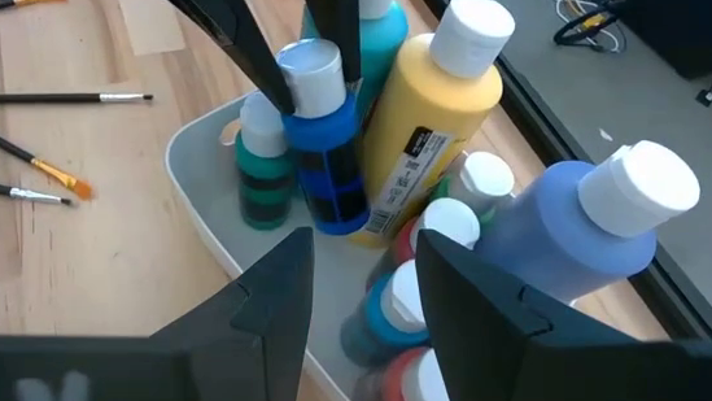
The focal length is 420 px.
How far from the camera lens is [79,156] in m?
0.276

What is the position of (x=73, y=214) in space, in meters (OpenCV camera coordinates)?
(-0.180, 0.009, 0.256)

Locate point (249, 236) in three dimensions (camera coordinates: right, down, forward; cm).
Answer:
(-7.0, 2.4, 27.3)

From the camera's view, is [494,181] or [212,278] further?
[212,278]

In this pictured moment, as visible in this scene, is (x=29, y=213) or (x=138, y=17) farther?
(x=138, y=17)

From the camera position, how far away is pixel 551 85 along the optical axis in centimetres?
179.1

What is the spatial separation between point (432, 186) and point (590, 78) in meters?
1.980

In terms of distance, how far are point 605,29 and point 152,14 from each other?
230.7 cm

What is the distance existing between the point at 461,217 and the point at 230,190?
16.0 cm

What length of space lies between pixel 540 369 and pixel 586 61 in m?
2.212

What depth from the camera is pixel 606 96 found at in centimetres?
181.9

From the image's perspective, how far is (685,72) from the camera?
6.590 ft

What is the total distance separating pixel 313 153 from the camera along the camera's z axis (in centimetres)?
18.4

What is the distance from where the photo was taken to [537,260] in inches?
6.50

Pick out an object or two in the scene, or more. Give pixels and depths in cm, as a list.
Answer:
- teal bottle [261, 170]: 22.0 cm
- blue paint bottle [320, 157]: 18.6 cm

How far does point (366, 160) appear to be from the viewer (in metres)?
0.224

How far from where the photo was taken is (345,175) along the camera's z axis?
19.8 cm

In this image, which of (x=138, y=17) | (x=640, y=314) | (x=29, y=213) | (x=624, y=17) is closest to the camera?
(x=29, y=213)
